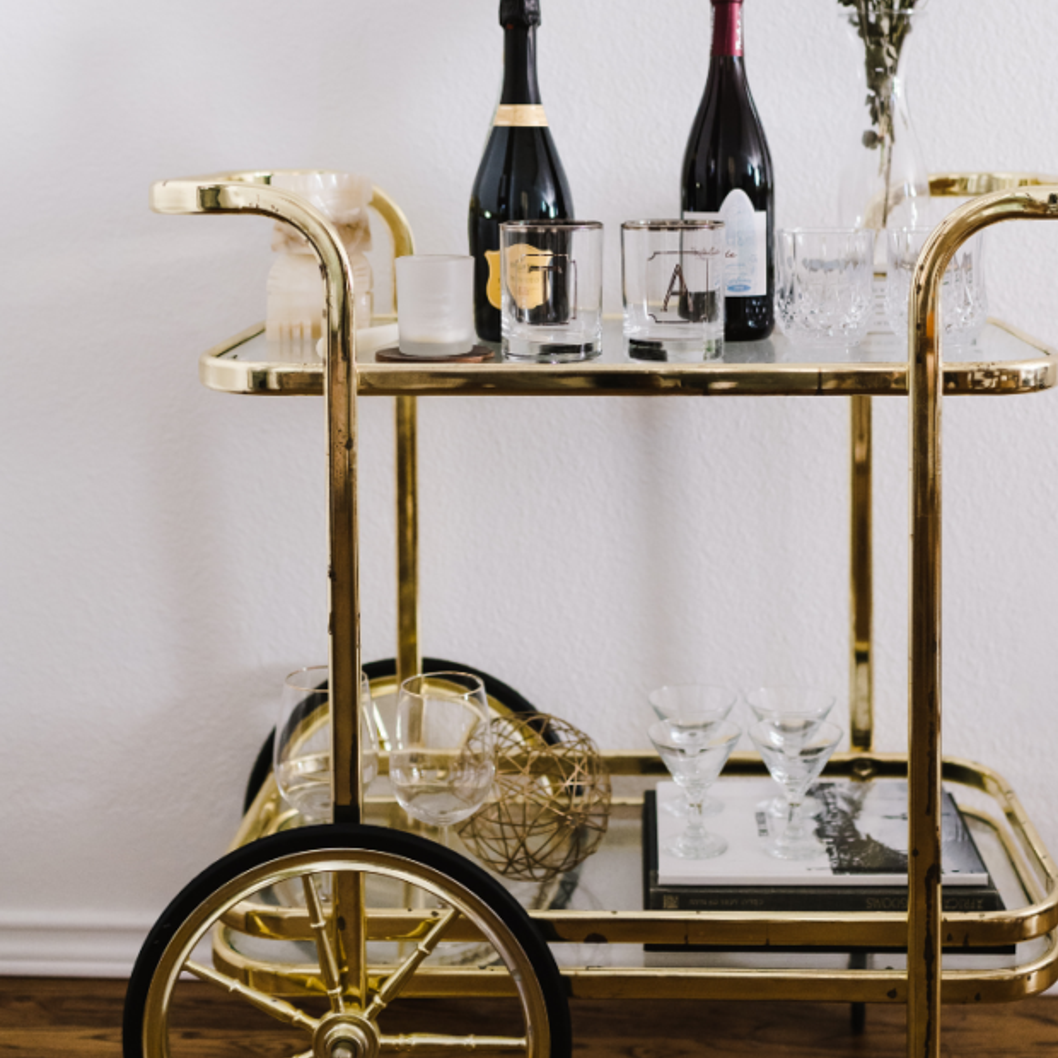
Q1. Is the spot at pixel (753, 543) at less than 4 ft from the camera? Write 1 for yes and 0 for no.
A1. 0

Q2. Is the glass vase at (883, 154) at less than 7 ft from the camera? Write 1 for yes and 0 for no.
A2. 1

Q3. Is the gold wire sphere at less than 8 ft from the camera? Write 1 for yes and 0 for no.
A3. 1

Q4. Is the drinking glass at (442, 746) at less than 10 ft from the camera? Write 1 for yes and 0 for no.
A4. 1

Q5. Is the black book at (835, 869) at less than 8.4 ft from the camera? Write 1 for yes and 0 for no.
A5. 1

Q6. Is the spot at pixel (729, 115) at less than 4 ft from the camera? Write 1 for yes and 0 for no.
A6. 0

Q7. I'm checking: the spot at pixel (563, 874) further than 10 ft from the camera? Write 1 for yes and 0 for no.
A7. 0

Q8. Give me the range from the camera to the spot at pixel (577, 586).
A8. 6.4 ft

